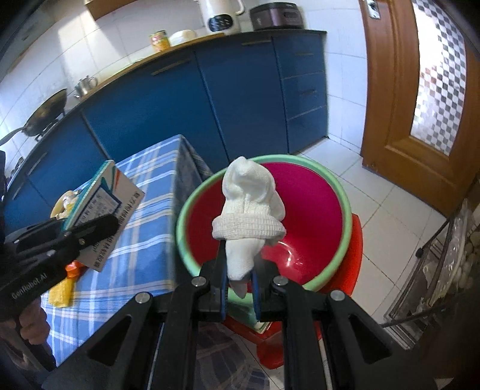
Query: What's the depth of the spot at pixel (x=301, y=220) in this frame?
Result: 14.9 in, roughly.
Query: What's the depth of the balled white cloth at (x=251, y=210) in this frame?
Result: 4.3 in, roughly.
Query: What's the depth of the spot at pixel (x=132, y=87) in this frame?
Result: 18.8 in, roughly.
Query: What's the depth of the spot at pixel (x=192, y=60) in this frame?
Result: 20.6 in, roughly.
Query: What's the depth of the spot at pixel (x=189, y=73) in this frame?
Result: 21.8 in, roughly.
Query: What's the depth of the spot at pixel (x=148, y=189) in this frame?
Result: 12.6 in, roughly.
